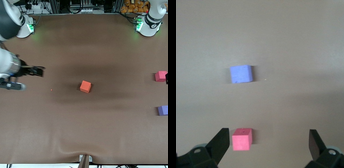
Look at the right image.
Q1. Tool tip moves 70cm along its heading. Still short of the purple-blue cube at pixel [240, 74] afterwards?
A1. no

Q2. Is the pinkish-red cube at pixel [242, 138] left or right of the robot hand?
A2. left

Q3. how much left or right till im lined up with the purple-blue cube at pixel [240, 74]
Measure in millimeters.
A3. 119mm left

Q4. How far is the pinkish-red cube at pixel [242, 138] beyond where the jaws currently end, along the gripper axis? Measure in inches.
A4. 12.5in

